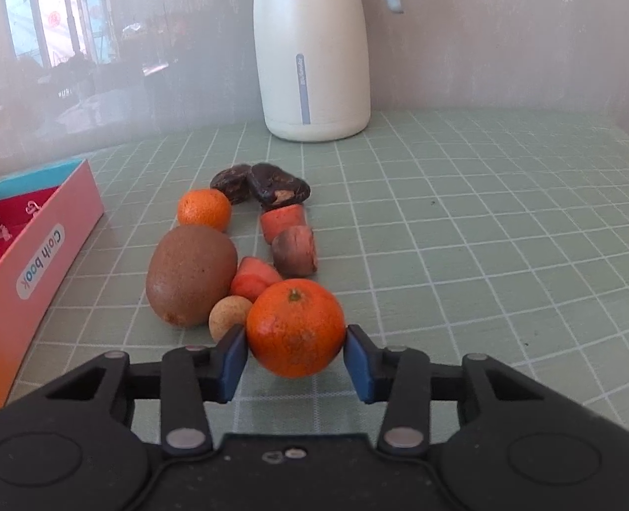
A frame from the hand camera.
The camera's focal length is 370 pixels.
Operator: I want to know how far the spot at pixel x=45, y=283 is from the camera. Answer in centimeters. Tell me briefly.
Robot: 21.4 cm.
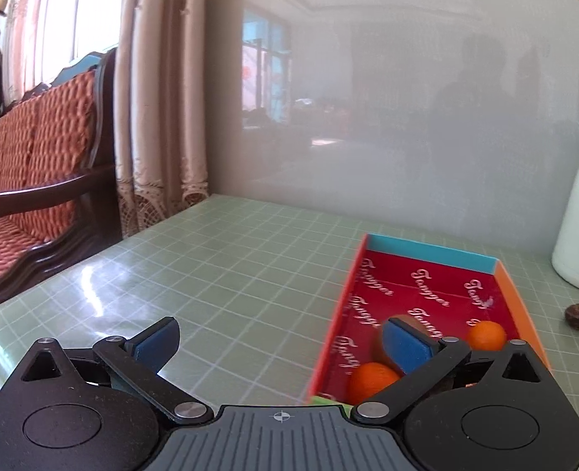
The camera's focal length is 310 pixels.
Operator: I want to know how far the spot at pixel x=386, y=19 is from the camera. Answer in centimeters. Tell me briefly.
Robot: 44.0 cm.
